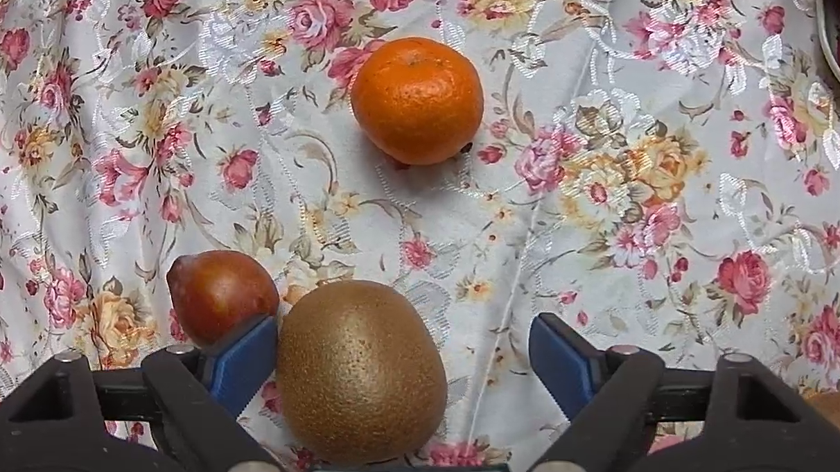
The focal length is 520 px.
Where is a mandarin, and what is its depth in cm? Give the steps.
Position in the image: (417, 95)
Endpoints: (364, 64), (472, 136)
Size in pixels = sqrt((472 - 364)^2 + (136 - 64)^2) = 130 px
Physical size ≈ 4.2 cm
Distance = focal length * physical size / size in pixels = 520 * 4.2 / 130 = 16.8 cm
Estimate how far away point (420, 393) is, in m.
0.127
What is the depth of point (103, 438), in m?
0.061
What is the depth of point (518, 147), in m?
0.182
